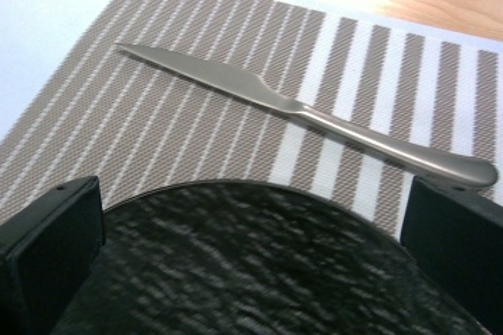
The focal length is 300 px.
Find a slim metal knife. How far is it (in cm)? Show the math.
Location: (468, 170)
Edges: (119, 43), (494, 183)
Apparent span = √((494 − 119)² + (183 − 43)²) = 400 px
Actual span ≈ 23.0 cm
Distance = focal length × actual span / apparent span = 300 × 23.0 / 400 = 17.2 cm
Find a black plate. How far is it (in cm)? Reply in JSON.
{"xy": [232, 257], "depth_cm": 13.1}
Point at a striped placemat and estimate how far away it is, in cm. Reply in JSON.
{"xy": [122, 122], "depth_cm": 17.9}
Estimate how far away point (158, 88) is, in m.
0.19
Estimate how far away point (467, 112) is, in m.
0.18
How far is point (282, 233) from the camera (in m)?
0.13
